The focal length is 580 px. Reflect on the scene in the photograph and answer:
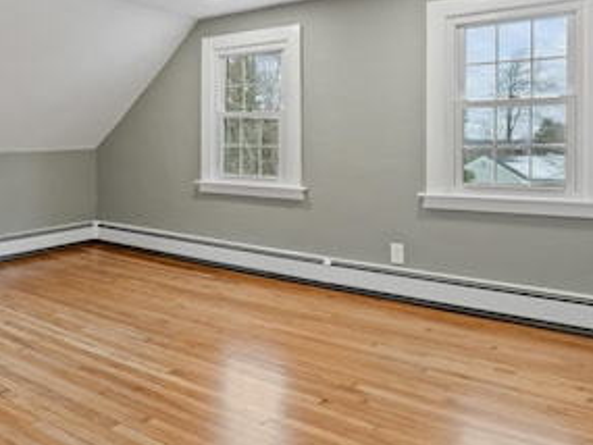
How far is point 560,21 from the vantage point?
12.3 ft

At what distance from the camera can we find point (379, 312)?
4.11m

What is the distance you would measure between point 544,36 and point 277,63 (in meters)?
1.89

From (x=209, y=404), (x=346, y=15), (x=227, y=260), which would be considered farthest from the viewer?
(x=227, y=260)

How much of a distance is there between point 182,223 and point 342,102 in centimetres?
191

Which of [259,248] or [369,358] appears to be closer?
[369,358]

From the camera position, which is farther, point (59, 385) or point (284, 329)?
point (284, 329)

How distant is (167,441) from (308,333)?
1460 millimetres

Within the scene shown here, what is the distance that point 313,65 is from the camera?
454 centimetres

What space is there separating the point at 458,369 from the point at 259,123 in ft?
8.36

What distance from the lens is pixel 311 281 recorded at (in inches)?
186

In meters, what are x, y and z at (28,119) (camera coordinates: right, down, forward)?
(-2.40, -0.91, 4.75)

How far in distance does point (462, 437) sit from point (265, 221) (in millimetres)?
2648

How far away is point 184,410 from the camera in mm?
2531

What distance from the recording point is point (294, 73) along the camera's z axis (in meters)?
4.59

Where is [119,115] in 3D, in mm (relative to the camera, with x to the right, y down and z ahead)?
(-1798, -1088, 5591)

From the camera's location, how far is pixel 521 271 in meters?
4.00

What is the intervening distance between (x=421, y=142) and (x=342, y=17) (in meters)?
1.10

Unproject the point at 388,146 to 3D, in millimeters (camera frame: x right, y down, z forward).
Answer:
(613, -564, 4335)

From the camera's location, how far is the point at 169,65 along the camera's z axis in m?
5.27

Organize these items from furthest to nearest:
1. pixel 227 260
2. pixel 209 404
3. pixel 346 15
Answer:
pixel 227 260 > pixel 346 15 > pixel 209 404

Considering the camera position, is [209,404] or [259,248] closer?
[209,404]

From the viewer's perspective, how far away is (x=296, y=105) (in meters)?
4.62
